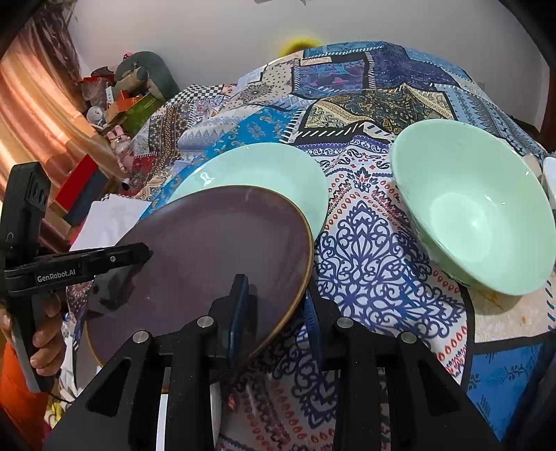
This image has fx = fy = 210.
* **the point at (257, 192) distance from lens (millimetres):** 181
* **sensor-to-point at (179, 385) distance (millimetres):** 45
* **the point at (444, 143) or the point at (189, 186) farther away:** point at (189, 186)
